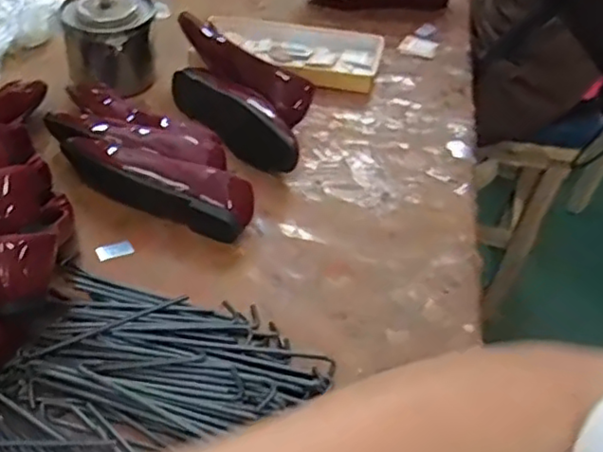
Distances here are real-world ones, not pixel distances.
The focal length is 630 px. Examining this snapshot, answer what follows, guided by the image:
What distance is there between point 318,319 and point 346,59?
0.539 meters

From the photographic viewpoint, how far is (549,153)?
130.4 centimetres

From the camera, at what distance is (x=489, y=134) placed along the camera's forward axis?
132.8cm

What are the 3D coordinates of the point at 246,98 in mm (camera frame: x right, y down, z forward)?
(-76, -165, 845)

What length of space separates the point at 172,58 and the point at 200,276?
1.573 ft

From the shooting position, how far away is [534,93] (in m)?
1.250

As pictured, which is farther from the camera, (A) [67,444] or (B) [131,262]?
(B) [131,262]

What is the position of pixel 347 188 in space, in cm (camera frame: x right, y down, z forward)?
(5.3, -4.6, 85.1)

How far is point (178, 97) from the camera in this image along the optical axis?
3.024 ft

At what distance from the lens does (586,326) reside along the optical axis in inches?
81.61

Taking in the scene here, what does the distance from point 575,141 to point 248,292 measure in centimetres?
86.1

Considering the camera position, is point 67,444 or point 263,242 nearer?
point 67,444

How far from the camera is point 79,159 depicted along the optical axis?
74.7 centimetres

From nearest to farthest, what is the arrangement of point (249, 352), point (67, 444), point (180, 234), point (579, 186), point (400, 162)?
point (67, 444) < point (249, 352) < point (180, 234) < point (400, 162) < point (579, 186)

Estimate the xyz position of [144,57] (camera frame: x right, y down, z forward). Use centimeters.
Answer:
(-23.5, -24.9, 93.4)

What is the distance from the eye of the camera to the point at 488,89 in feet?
4.145

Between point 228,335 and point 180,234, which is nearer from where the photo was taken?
point 228,335

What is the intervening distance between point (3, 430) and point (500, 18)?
45.29 inches

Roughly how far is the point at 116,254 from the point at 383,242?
314 millimetres

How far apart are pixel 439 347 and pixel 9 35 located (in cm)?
78.2

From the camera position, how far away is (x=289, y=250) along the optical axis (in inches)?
29.74

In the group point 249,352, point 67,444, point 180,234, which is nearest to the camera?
point 67,444

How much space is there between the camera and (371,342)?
2.166 ft
